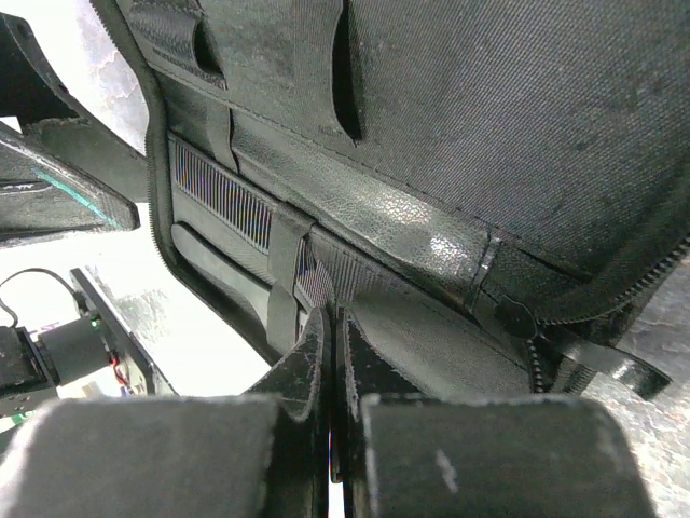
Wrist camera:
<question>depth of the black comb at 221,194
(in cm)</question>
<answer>Estimated at 19.2 cm.</answer>
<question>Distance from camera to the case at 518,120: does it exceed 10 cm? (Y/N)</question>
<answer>N</answer>
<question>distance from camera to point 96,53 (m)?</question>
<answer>I'd estimate 0.263 m.</answer>
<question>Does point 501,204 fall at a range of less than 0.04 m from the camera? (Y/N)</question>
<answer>N</answer>
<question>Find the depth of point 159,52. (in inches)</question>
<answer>About 6.7 in.</answer>
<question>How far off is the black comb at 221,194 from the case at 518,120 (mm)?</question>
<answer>I get 145 mm.</answer>
